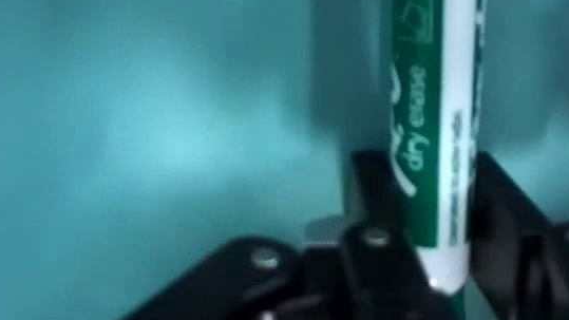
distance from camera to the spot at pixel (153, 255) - 6.4 in
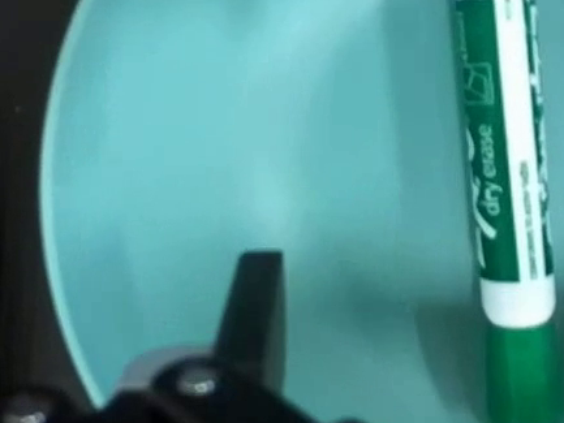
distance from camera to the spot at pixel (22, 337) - 10.1 in
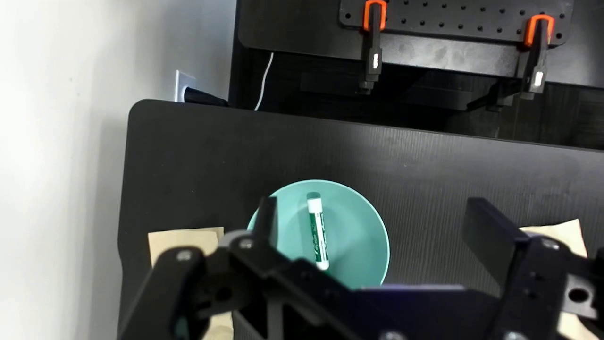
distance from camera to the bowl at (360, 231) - 17.8 in
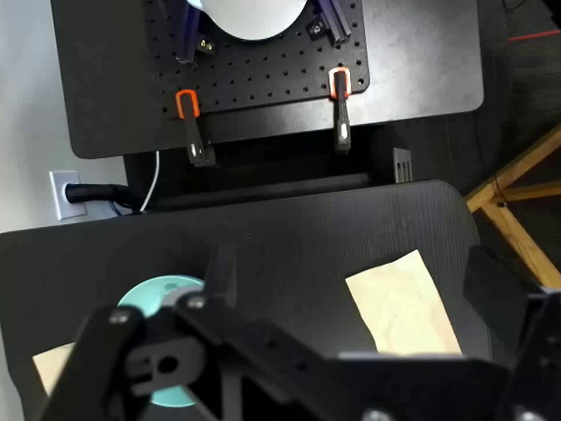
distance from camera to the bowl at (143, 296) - 23.3 in
